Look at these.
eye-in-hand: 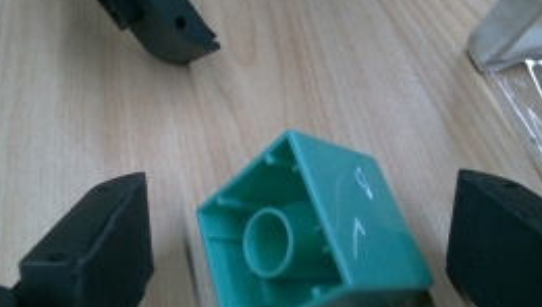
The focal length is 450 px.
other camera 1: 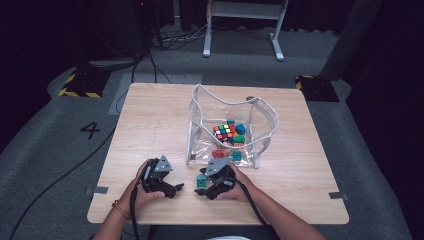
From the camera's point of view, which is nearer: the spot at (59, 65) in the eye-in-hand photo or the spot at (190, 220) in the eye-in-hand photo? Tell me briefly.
Pretty sure it's the spot at (190, 220) in the eye-in-hand photo.
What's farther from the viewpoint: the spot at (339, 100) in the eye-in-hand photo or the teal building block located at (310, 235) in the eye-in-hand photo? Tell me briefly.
The spot at (339, 100) in the eye-in-hand photo is the farther one.
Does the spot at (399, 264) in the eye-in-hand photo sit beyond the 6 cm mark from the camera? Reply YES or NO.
YES
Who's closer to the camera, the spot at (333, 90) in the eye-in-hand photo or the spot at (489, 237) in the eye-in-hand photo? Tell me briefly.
The spot at (489, 237) in the eye-in-hand photo is nearer the lens.
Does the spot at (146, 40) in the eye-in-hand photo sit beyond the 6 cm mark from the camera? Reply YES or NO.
YES
